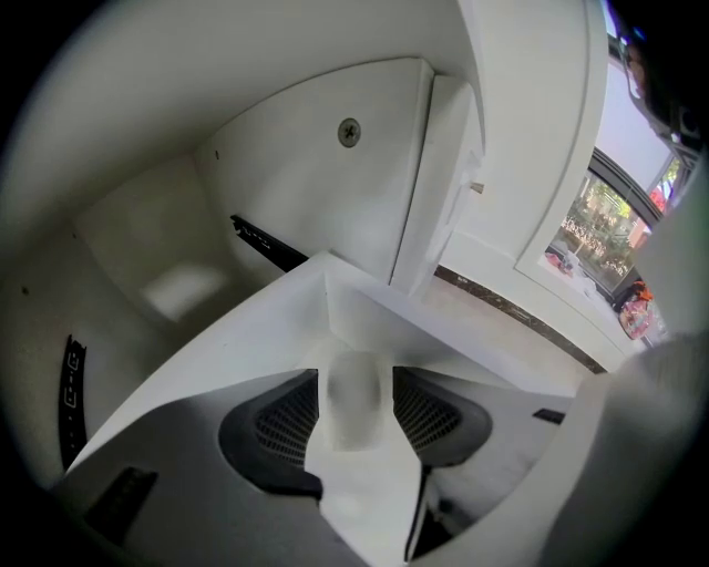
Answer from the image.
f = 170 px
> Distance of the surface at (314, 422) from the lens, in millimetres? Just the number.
92
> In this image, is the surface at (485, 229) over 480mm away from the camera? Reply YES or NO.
YES
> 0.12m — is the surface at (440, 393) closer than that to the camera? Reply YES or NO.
YES
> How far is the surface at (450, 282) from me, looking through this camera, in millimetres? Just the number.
996
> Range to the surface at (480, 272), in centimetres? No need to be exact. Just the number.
84
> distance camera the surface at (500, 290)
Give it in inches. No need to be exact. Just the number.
32
